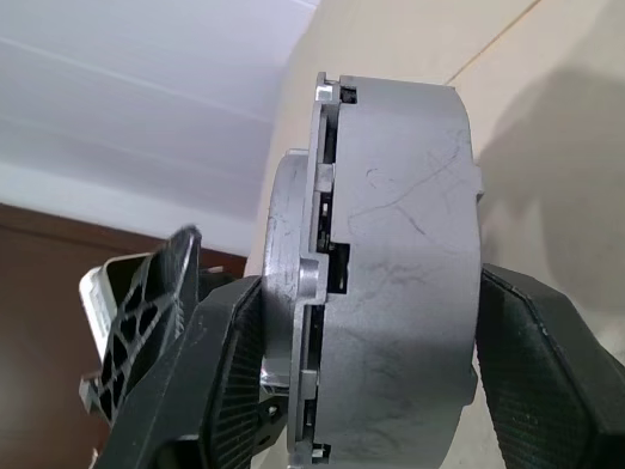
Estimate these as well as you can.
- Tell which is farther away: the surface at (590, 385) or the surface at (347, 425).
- the surface at (347, 425)
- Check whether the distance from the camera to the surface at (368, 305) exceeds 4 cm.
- yep
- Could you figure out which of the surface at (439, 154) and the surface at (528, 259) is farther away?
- the surface at (528, 259)
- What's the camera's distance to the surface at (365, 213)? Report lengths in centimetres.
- ~8.5 cm
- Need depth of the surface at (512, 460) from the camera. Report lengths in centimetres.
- ~7.9 cm
